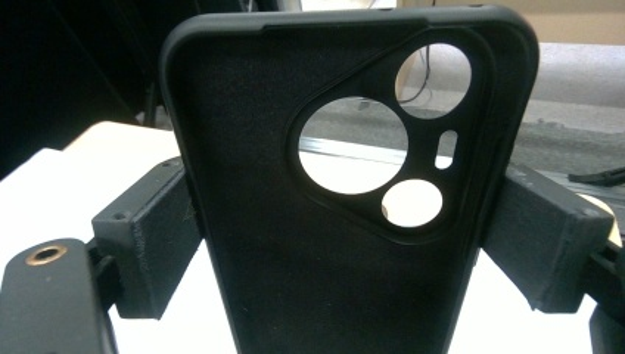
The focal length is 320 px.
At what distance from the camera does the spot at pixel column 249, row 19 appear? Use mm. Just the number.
65

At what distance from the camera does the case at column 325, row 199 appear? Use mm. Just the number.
84

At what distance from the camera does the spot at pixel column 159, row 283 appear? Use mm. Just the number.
73

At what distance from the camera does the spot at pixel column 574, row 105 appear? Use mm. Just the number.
1392

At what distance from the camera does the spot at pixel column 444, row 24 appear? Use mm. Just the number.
63

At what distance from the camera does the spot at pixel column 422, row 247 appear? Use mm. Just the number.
88

